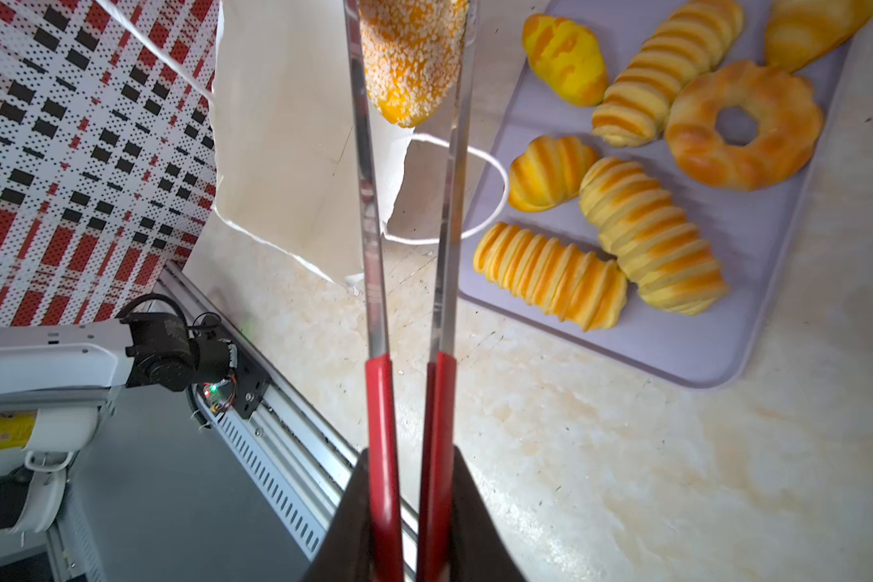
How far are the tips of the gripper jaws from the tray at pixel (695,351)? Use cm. 30.1
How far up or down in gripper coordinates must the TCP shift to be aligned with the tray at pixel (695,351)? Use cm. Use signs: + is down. 8.2
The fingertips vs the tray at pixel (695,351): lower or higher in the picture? lower
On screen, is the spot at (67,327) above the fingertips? yes
